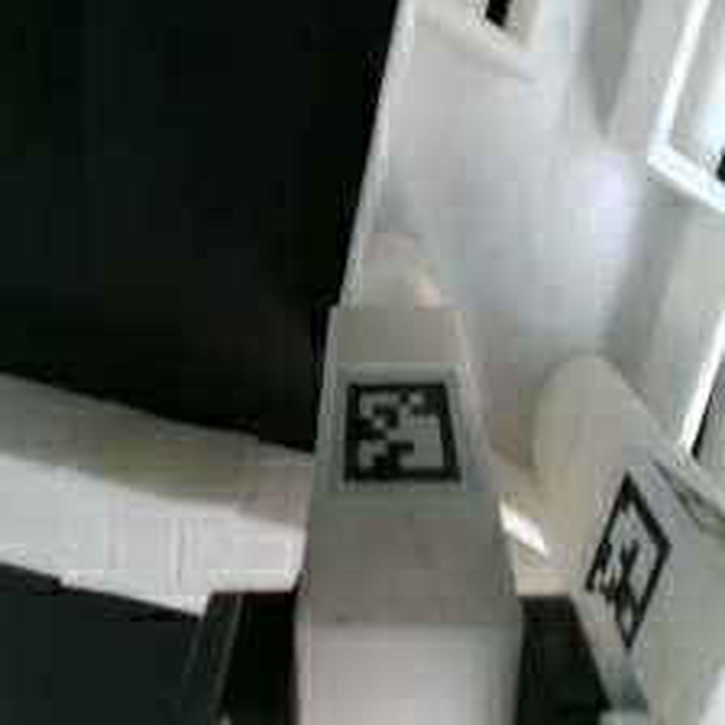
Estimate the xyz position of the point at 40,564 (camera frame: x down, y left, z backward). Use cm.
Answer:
(3.5, 9.8, -15.3)

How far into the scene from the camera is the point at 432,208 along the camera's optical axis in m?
0.16

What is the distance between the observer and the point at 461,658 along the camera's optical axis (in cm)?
6.7

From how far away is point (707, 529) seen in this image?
11.1 centimetres

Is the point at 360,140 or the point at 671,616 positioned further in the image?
the point at 360,140

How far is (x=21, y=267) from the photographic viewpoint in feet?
0.55

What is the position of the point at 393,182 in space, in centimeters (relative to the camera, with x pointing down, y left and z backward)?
(-3.1, -0.8, -16.2)

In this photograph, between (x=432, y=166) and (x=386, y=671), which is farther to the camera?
(x=432, y=166)

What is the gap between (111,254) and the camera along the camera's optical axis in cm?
16.7

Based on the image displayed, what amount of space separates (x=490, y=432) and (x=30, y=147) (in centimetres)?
15.8

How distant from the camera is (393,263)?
158 mm

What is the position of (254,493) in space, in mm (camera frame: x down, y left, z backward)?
(24, 36, -160)

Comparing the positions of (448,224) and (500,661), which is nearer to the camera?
(500,661)

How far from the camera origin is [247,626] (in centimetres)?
7.5

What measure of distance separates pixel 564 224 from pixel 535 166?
0.58 inches

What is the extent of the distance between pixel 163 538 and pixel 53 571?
3.4 centimetres

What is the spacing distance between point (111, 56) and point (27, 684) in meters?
0.14

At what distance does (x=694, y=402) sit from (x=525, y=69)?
2.90 inches

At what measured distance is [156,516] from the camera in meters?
0.15

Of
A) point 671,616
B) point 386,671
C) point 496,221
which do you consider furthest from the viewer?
point 496,221

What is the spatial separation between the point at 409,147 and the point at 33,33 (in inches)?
4.56

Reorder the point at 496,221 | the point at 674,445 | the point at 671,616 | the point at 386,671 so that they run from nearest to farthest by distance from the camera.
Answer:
the point at 386,671
the point at 671,616
the point at 674,445
the point at 496,221

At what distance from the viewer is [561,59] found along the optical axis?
155 millimetres
